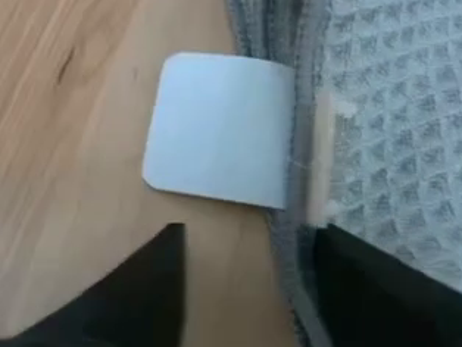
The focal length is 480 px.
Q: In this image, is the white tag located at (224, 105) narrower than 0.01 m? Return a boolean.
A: false
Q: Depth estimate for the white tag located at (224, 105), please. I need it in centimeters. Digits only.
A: 11.4
